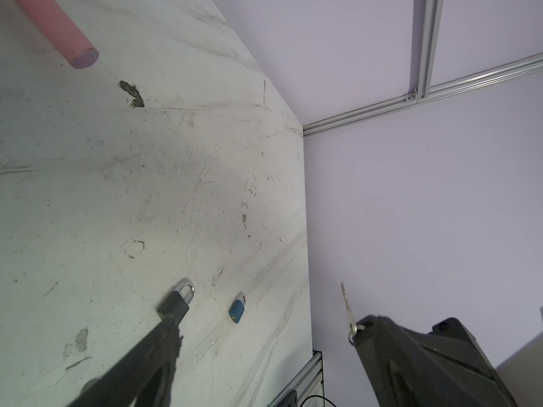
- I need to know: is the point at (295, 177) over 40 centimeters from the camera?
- Yes.
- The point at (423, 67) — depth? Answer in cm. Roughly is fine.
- 58 centimeters.
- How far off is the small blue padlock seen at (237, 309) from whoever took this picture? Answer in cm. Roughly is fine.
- 39 centimeters.
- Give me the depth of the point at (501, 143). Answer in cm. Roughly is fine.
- 59 centimeters.
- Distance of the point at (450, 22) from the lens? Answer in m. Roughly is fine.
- 0.48 meters.
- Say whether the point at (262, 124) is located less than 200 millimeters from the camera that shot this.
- No.
